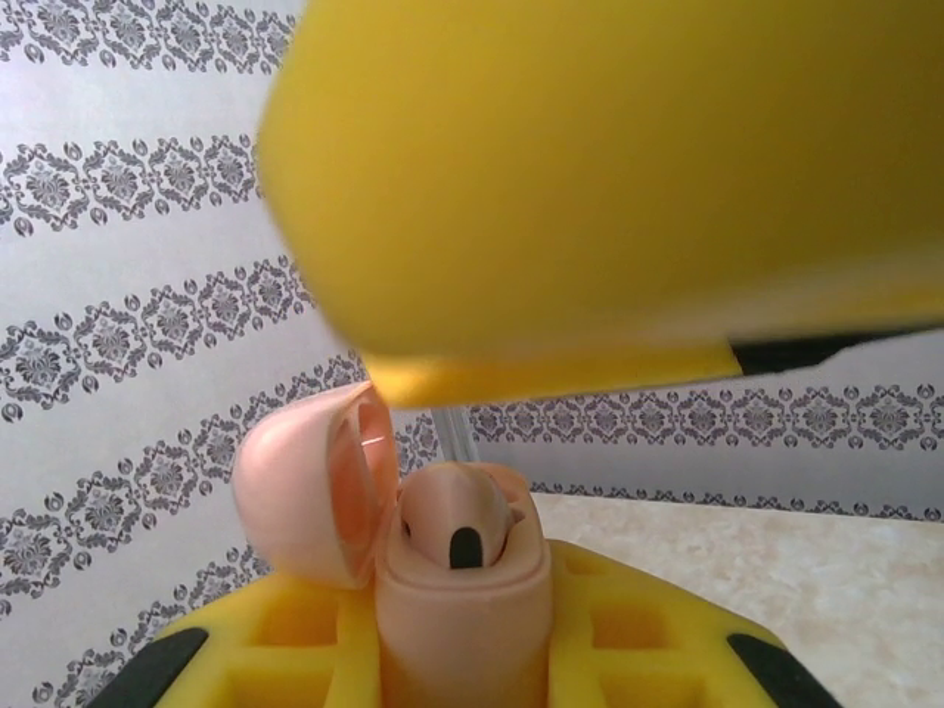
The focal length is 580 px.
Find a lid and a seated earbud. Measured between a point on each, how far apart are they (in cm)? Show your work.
Lid: at (316, 475), depth ≈ 6.3 cm
Seated earbud: at (457, 516), depth ≈ 6.5 cm
Gap across the image ≈ 1.6 cm
Depth gap = 6.5 - 6.3 = 0.2 cm
Total distance = √(gap across the image² + depth gap²) = √(1.6² + 0.2²) = 1.6 cm
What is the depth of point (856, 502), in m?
0.614
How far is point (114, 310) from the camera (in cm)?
51.2
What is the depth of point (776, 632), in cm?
45.1
